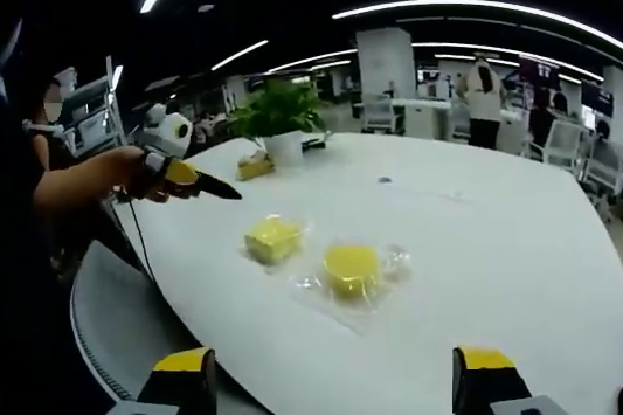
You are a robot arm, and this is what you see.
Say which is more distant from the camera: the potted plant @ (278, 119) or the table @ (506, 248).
the potted plant
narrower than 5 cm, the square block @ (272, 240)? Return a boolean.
false
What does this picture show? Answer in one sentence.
A gripper's view of a white table in an office, with two wrapped yellow objects on it and a hand holding a black and yellow device nearby.
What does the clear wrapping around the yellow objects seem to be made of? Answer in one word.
Plastic
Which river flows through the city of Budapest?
The Danube
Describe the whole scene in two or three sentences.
A large white table fills most of the view, with two yellow items in clear wrapping and a leafy plant in a white pot on it. On the left, someone's hand holds a black and yellow device, and black and yellow gripper tips show at the bottom edge. Behind the table is an office with chairs, people and long ceiling lights.
